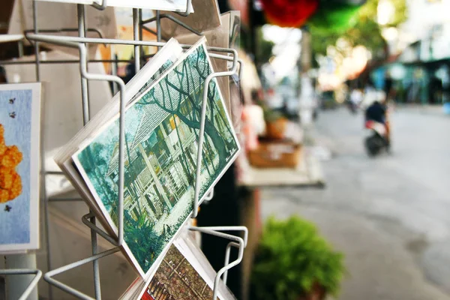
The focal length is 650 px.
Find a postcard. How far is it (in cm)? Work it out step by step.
Location: (160, 157)
Endpoints: (124, 247), (202, 38)
Apparent size = √((202 - 124)² + (247 - 38)²) = 223 px
Physical size ≈ 15.0 cm
Depth = focal length · physical size / apparent size = 650 · 15.0 / 223 = 43.7 cm
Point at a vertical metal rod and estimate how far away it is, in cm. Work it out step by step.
Location: (85, 119)
Endpoints: (79, 4), (97, 297)
Apparent size = √((97 - 79)² + (297 - 4)²) = 294 px
Physical size ≈ 19.3 cm
Depth = focal length · physical size / apparent size = 650 · 19.3 / 294 = 42.7 cm
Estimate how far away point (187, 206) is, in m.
0.45
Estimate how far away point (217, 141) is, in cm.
45.9
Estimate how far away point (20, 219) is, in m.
0.45
